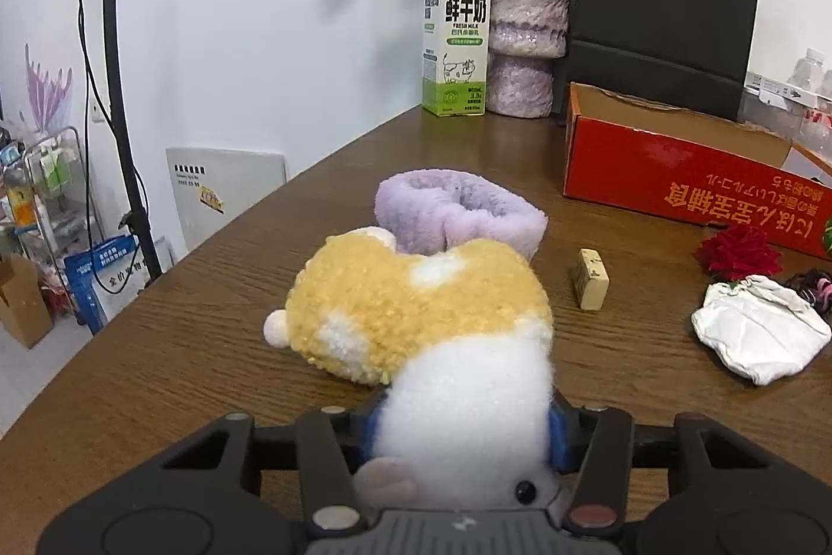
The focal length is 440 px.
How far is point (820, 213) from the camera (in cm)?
30.2
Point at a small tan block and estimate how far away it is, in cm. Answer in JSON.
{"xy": [590, 278], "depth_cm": 22.5}
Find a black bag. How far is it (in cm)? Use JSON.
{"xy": [662, 17], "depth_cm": 47.6}
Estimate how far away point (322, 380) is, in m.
0.183
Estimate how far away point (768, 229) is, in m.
0.328
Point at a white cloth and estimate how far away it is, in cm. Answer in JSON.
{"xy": [763, 331], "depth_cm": 21.1}
